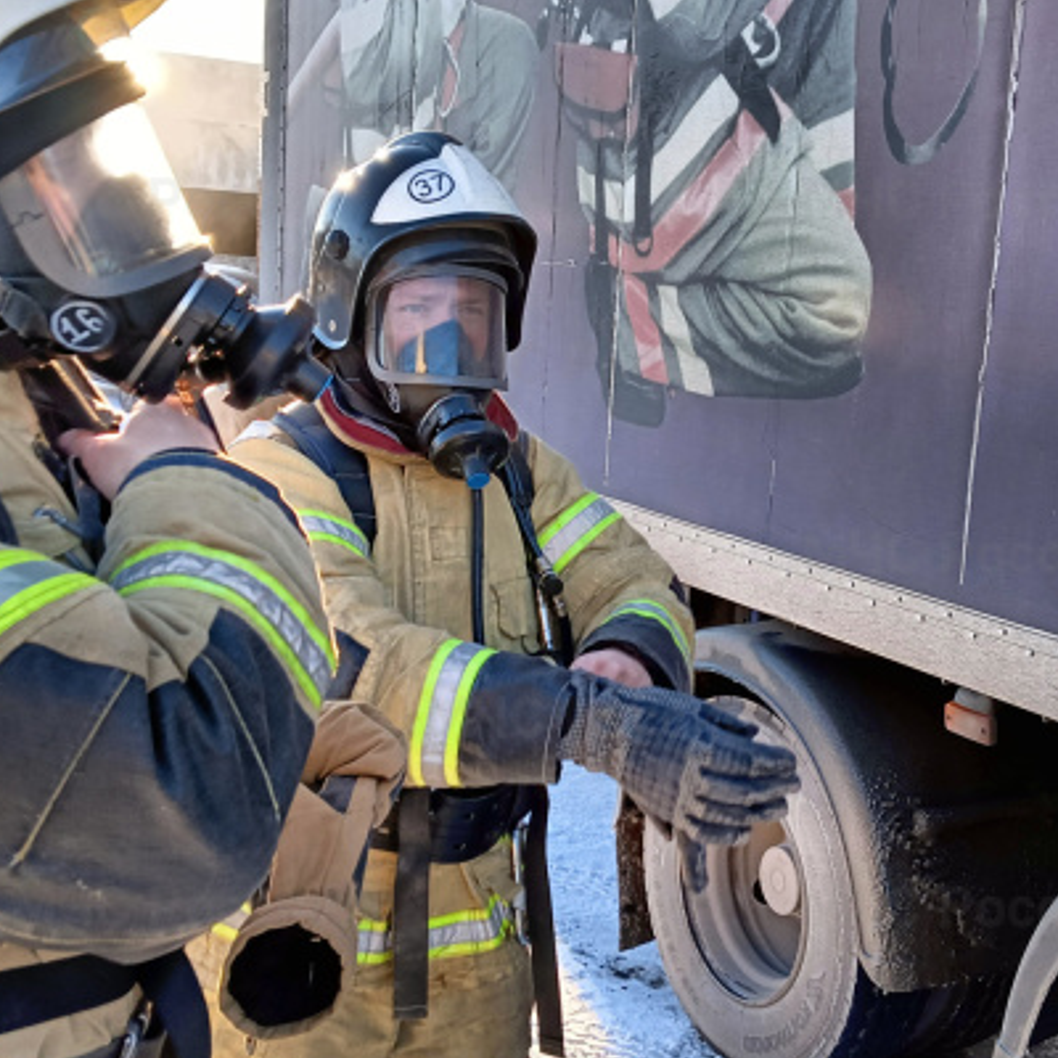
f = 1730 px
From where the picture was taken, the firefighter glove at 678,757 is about 1.43 m away.
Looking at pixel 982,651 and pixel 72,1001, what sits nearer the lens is pixel 72,1001.
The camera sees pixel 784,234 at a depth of 2.01 m.
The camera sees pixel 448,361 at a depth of 1.61 m.
